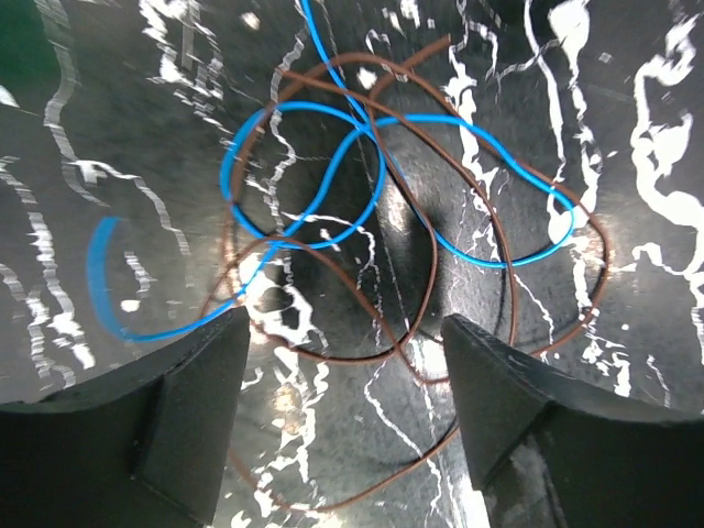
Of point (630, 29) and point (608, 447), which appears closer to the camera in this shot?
point (608, 447)

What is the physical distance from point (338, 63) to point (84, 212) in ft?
0.393

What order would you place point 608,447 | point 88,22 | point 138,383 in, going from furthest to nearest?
1. point 88,22
2. point 138,383
3. point 608,447

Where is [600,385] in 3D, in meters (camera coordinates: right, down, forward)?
(0.111, 0.053, 0.191)

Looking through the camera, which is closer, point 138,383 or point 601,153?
point 138,383

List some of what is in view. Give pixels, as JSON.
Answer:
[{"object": "brown wire", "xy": [410, 333]}]

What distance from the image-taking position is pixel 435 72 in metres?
0.165

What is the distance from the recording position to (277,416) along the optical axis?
0.636ft

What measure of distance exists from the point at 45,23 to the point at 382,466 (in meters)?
0.230

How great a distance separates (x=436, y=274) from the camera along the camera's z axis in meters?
0.181

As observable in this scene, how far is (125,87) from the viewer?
0.166 m

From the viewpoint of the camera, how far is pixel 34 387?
191 millimetres

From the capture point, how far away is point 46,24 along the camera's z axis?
0.529 ft

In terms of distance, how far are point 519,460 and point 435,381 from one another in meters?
0.106

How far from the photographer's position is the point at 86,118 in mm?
168

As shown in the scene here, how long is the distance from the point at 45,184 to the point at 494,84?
0.184 meters

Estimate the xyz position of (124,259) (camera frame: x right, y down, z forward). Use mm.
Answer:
(-96, -4, 179)

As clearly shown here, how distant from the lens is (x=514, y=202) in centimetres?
17.5
